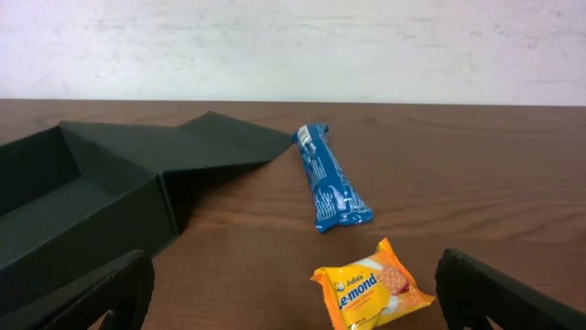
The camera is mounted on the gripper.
1. Should the gripper be moved down or up in the picture so that it moves toward the yellow snack pack at <373, 293>?
[A] up [B] down
[B]
2. Relative to the yellow snack pack at <373, 293>, is the gripper positioned on the left or the right in this image?
[A] left [B] right
[A]
3. Can you say whether the gripper must move left to come in line with the packet at <341, 207>, which is not moving?
[A] No [B] Yes
[A]
4. Assuming the yellow snack pack at <373, 293> stays put, should the packet at <341, 207> be carried down or up in the picture to reach it?
[A] down [B] up
[A]
5. would the gripper's fingertips end up short of the packet at <341, 207> after going 20 inches forward?
[A] No [B] Yes
[A]
